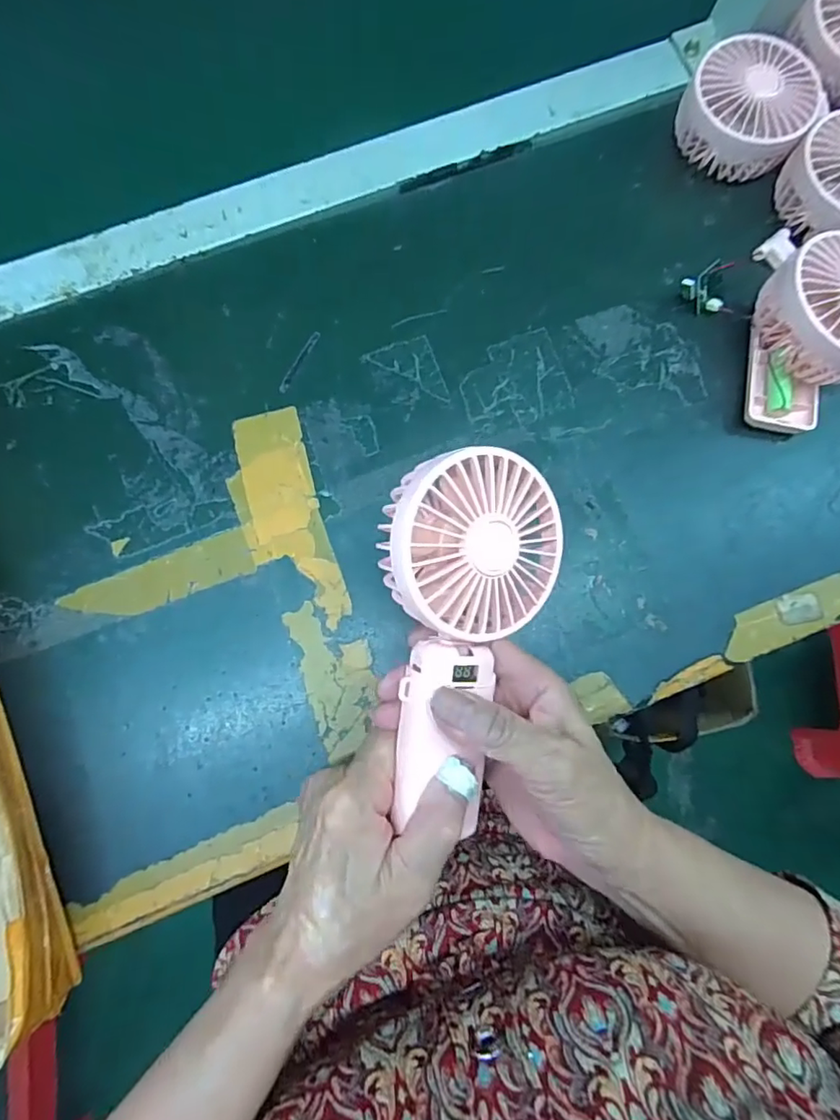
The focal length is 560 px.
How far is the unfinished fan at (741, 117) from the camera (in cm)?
39.1
